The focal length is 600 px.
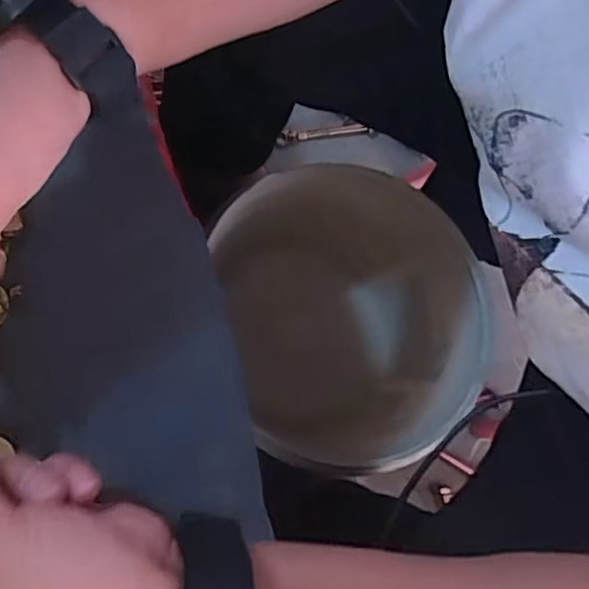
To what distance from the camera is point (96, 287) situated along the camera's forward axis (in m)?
0.29

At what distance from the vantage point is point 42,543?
8.04 inches

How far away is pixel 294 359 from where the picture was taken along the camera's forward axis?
0.87 m

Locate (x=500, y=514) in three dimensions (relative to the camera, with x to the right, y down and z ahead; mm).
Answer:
(120, 128, 460)

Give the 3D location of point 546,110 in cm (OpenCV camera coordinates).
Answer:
(10.2, -7.9, 26.6)

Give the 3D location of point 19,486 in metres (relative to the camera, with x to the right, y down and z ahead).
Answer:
(-0.101, 0.068, 0.225)

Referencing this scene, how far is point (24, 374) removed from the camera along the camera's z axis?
28.9 centimetres

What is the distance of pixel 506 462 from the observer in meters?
0.48

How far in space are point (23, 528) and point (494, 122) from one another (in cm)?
26.3

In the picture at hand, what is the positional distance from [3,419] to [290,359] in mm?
601

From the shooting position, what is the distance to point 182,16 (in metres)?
0.23

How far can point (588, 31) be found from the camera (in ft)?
0.77

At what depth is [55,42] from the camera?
201mm

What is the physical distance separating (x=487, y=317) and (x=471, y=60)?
13.23 inches

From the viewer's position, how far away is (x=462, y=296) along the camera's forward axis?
0.62 meters
